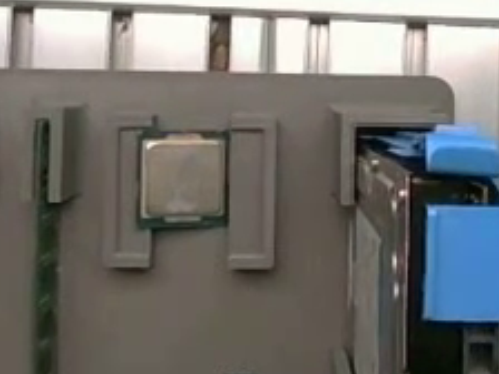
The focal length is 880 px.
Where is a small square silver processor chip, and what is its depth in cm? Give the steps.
Pixel: (183, 165)
Edge pixels: (183, 134), (183, 225)
Span in the image = 225 - 134 = 91 px
True span ~ 3.5 cm
Distance from the camera = focal length * true span / span in the image = 880 * 3.5 / 91 = 33.8 cm
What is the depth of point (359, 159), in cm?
31.1
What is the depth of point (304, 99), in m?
0.350
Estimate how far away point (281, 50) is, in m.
0.358
